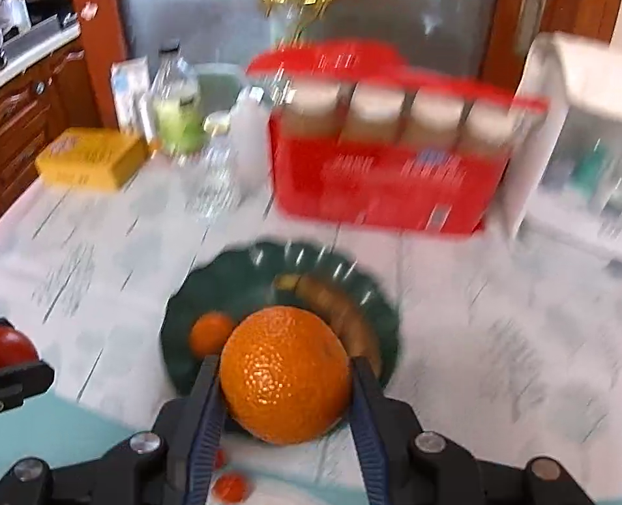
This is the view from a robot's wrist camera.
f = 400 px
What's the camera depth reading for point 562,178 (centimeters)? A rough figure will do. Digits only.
42

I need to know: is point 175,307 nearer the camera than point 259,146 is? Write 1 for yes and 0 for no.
1

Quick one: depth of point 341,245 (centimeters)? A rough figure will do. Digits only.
51

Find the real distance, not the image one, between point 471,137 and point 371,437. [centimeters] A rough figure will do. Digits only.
40

